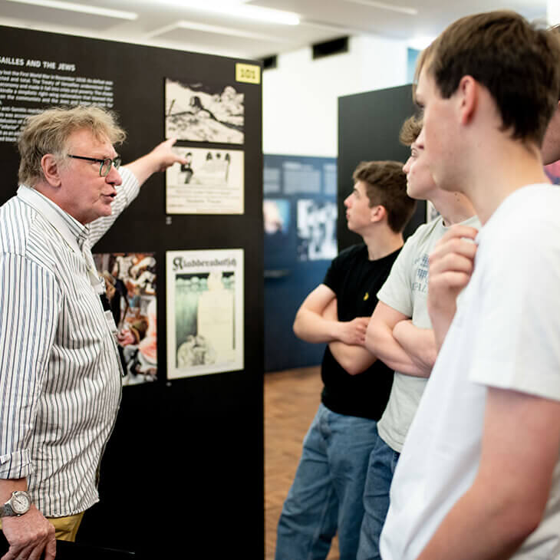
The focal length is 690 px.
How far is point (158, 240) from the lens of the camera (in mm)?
2789

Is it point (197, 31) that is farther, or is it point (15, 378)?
point (197, 31)

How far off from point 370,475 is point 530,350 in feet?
5.05

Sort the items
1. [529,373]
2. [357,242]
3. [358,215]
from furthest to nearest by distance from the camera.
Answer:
[357,242] > [358,215] > [529,373]

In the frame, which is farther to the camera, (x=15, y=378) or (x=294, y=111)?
(x=294, y=111)

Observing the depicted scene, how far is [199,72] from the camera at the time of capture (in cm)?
285

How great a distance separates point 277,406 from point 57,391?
4662 millimetres

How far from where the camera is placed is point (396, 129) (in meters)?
3.32

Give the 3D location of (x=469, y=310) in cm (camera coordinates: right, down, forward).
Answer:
(25, 4, 89)

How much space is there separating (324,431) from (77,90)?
1573 millimetres

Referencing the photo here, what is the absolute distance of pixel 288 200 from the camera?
770 cm

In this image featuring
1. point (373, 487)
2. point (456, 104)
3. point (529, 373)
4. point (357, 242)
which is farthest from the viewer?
point (357, 242)

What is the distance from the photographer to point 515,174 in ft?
3.06

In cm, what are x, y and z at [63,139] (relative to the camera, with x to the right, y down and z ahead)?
(-66, -43, 209)

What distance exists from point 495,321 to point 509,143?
26 cm

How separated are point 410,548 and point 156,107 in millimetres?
2191

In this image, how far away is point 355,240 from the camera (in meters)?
3.54

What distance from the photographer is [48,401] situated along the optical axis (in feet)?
6.14

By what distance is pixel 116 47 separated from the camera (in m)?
2.65

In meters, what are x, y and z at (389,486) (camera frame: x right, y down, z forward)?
(0.35, 0.65, 2.18)

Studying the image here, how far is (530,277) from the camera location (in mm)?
814

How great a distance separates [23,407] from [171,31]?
8.16m

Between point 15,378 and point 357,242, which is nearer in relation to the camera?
point 15,378
